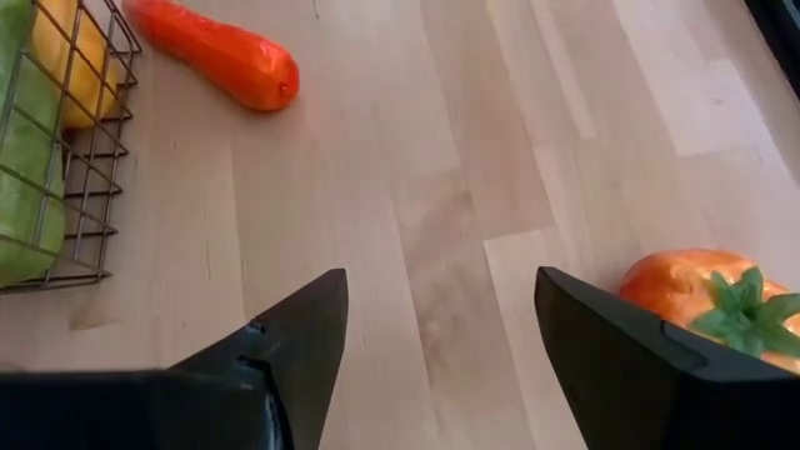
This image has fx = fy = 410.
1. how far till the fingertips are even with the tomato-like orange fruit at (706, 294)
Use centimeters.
6.0
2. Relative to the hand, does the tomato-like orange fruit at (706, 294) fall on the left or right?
right
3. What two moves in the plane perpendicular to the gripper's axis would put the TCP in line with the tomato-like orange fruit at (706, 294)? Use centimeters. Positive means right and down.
12.6, 3.5
